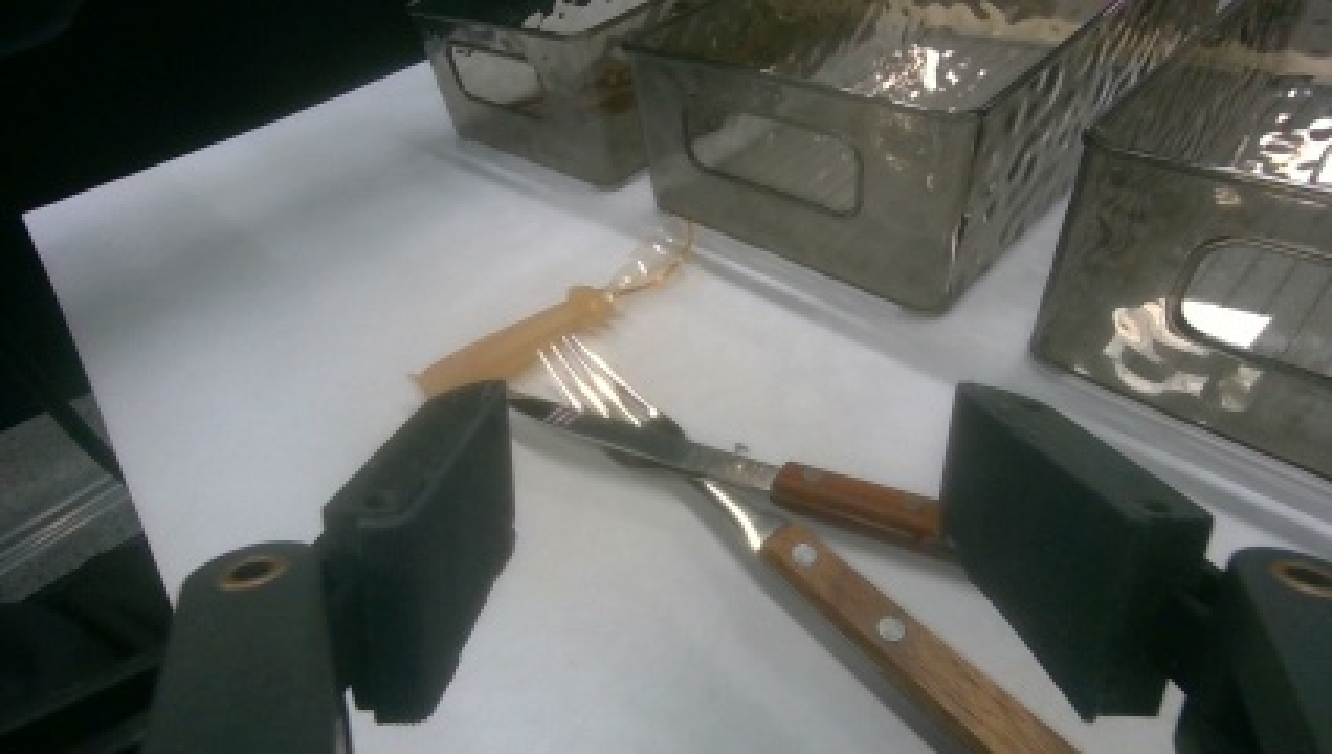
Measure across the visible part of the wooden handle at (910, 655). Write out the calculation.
Real size: about 1.4 cm
Endpoints: (890, 681), (929, 632)
Apparent size = sqrt((929 - 890)^2 + (681 - 632)^2) = 63 px
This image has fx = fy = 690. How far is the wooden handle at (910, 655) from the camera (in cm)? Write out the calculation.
Depth = focal length * real size / apparent size = 690 * 1.4 / 63 = 15.3 cm
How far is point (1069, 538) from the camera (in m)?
0.076
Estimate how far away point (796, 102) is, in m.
0.230
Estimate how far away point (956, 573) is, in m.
0.177
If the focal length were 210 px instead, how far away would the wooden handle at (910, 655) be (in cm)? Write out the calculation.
Depth = focal length * real size / apparent size = 210 * 1.4 / 63 = 4.7 cm
